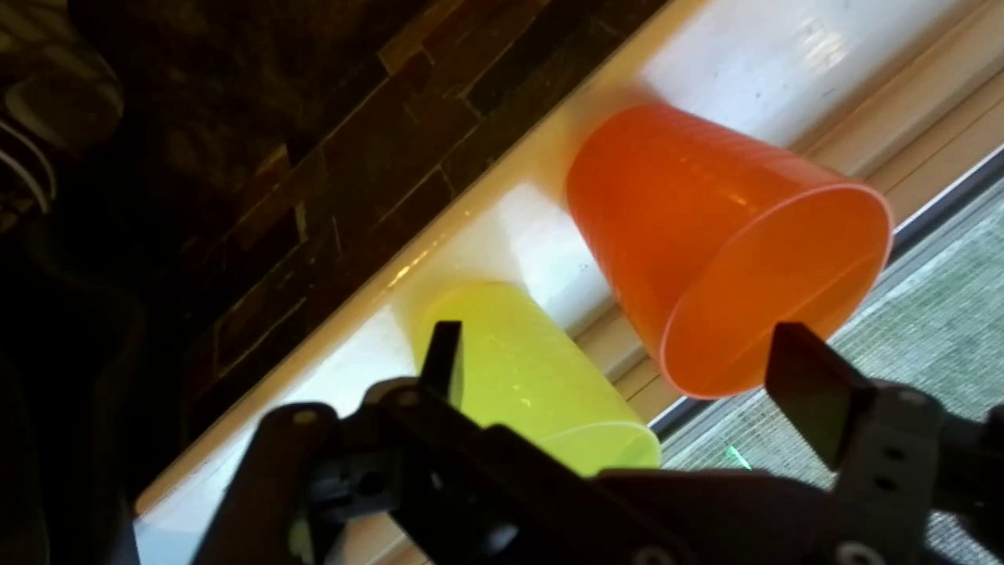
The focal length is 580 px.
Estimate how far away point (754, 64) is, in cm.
21.8
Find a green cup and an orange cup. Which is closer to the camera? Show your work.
Green cup: pixel (531, 387), depth ≈ 18.3 cm
Orange cup: pixel (737, 236), depth ≈ 14.3 cm
Depths: 14.3 < 18.3
Answer: orange cup
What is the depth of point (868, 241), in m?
0.17
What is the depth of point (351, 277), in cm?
28.4
